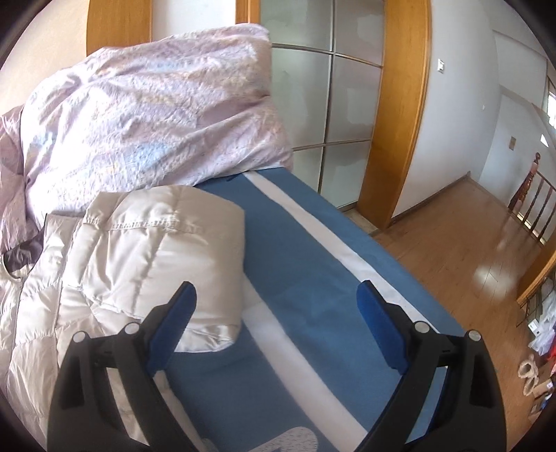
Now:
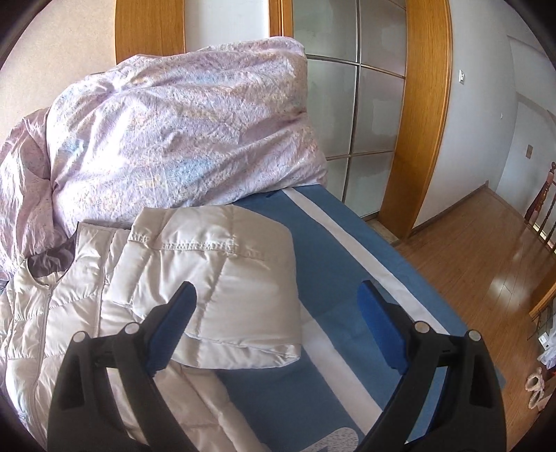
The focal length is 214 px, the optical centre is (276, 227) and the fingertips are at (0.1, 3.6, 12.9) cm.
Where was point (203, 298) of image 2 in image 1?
[139, 275]
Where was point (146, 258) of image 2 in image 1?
[96, 239]
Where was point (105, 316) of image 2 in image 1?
[63, 301]
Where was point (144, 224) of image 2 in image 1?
[97, 207]
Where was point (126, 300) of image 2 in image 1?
[77, 282]
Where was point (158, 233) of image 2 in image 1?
[109, 215]
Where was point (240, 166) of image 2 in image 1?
[198, 149]
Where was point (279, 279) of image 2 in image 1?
[218, 254]
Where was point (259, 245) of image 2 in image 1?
[201, 220]
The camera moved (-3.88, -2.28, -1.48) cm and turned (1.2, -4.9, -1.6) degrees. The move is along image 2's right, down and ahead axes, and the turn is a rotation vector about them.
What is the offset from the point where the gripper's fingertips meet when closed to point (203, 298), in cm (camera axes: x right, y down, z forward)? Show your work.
In image 1: (139, 275)
Lens distortion: too large to triangulate
Depth ≈ 17.5 cm
Right of the camera ≈ -6.6 cm
Down from the camera ≈ 6.4 cm
From the fingertips = (right, down, depth) - fingertips = (-6.6, 6.4, 17.5) - (0.1, 3.6, 12.9) = (-6.7, 2.8, 4.6) cm
Would the fingertips close on that exact spot? no
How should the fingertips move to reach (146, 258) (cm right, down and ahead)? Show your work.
In image 1: (96, 239)
Lens distortion: too large to triangulate
Depth ≈ 20.0 cm
Right of the camera ≈ -14.2 cm
Down from the camera ≈ 3.4 cm
From the fingertips = (right, down, depth) - fingertips = (-14.2, 3.4, 20.0) - (0.1, 3.6, 12.9) = (-14.3, -0.2, 7.1) cm
Would the fingertips close on that exact spot? no
